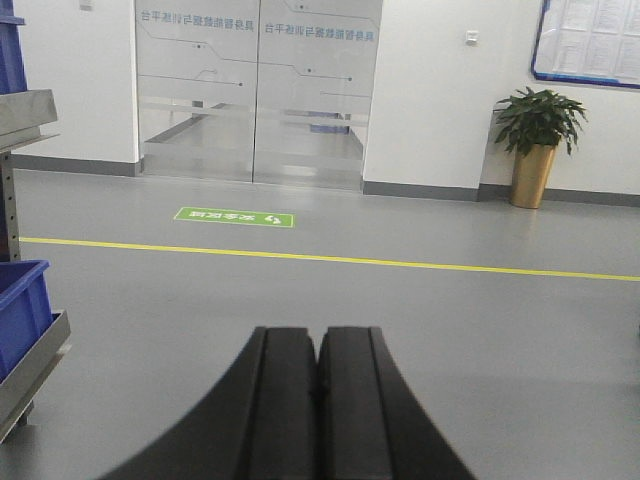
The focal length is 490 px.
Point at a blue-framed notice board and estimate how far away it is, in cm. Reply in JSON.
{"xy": [589, 40], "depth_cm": 394.3}
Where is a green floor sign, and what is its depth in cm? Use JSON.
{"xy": [232, 218], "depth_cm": 312.1}
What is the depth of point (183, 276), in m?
2.272
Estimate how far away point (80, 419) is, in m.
1.374
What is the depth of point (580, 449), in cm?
143.1
